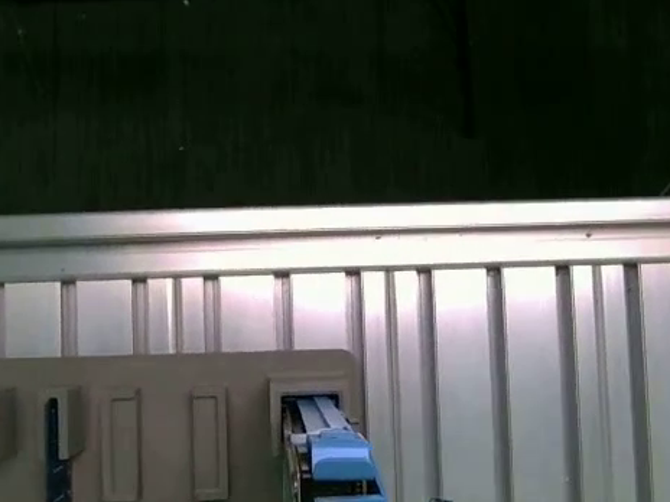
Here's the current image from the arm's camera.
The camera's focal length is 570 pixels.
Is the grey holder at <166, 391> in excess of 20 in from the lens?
no
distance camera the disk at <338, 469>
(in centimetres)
It's about 15.3 cm away.
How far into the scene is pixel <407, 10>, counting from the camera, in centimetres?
That's 120.9 cm.
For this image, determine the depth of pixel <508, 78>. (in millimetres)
1214 mm from the camera.
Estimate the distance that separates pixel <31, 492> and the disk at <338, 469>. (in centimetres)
I'd say 21.6 cm.
